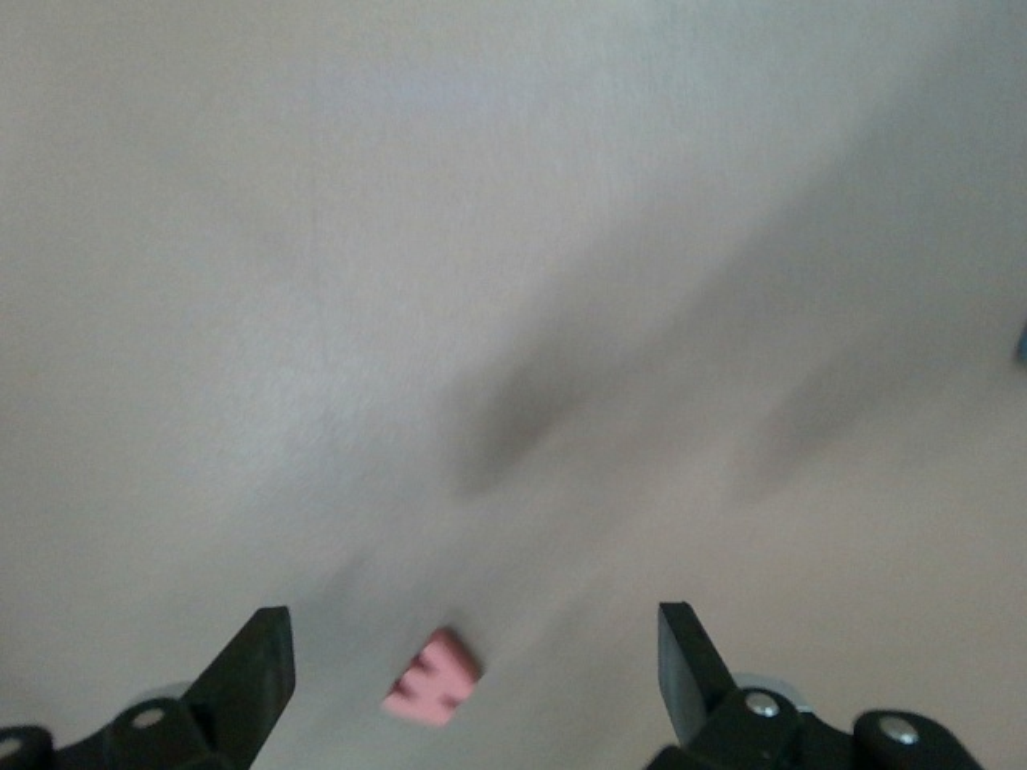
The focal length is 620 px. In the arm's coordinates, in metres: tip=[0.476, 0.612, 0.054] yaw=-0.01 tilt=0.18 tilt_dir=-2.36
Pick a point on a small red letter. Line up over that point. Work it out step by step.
Small red letter: pixel (430, 676)
Going straight down, the gripper lands at: (503, 522)
Gap right in the image ≈ -0.026 m
Gap up in the image ≈ -0.058 m
Image right, in the arm's axes = (cos(yaw), sin(yaw)) = (cos(-0.01), sin(-0.01)) = (1.000, -0.010)
Image up, in the arm's axes = (-sin(yaw), cos(yaw)) = (0.010, 1.000)
Move = gap right × image right + gap up × image up = -0.026 × (1.000, -0.010) + (-0.058) × (0.010, 1.000) = (-0.027, -0.058) m
Target = tip + move = (0.476, 0.612) + (-0.027, -0.058) = (0.449, 0.554) m
Distance to move = √((-0.027)² + (-0.058)²) = 0.064 m
Already lined up (within 0.02 m)? 0.064 ≥ 0.02, so no
